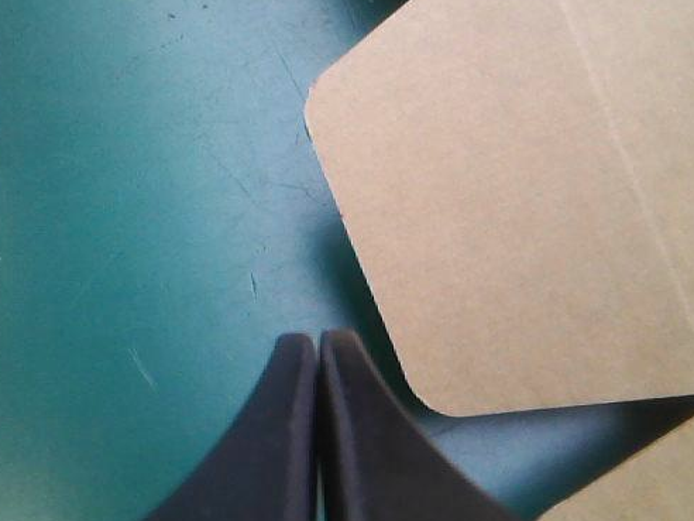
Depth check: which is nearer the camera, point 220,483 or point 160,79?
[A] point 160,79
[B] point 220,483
[B]
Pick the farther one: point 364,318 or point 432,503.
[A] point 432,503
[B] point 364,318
[B]
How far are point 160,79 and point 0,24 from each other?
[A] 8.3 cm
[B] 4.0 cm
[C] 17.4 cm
[A]
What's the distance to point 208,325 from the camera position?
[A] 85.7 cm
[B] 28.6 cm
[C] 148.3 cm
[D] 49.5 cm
[B]
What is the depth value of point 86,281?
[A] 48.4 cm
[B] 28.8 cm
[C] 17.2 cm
[B]
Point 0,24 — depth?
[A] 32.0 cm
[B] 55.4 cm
[A]
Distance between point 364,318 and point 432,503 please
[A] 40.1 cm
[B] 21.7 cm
[B]
